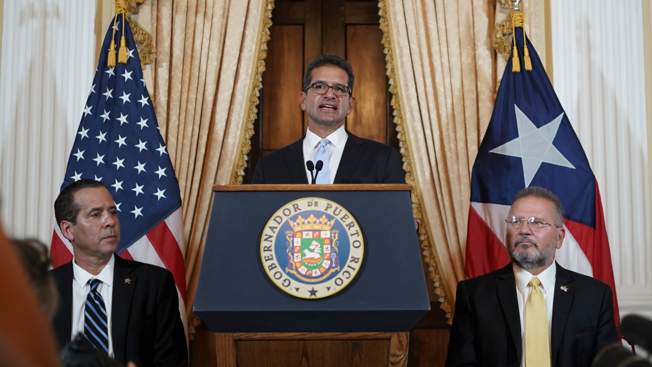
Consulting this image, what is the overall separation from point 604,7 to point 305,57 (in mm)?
2138

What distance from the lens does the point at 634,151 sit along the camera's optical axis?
4.14 m

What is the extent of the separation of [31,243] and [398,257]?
1120 millimetres

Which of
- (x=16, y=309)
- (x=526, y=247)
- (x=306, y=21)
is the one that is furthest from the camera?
(x=306, y=21)

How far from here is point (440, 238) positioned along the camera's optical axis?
4.07 metres

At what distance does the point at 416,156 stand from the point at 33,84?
263 cm

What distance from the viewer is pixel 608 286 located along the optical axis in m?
2.65

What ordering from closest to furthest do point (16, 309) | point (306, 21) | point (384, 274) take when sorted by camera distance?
point (16, 309), point (384, 274), point (306, 21)

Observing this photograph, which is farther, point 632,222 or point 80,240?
point 632,222

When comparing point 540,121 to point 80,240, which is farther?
point 540,121

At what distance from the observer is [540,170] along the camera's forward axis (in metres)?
3.78

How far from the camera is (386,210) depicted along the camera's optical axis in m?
1.94

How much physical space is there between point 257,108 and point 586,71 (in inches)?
92.2

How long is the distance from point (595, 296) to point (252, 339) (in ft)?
5.23

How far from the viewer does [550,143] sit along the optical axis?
381 centimetres

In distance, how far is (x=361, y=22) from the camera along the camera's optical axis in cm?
469

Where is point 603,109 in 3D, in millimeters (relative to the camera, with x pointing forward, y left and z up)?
(4167, -1877, 504)

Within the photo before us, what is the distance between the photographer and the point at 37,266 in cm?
99

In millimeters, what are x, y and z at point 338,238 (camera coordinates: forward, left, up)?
(1882, -39, -168)

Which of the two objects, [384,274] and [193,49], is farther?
[193,49]

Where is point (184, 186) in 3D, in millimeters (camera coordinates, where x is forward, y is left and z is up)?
(4076, 939, -18)

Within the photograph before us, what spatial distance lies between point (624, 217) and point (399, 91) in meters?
1.72

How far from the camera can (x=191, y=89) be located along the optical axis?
416 centimetres
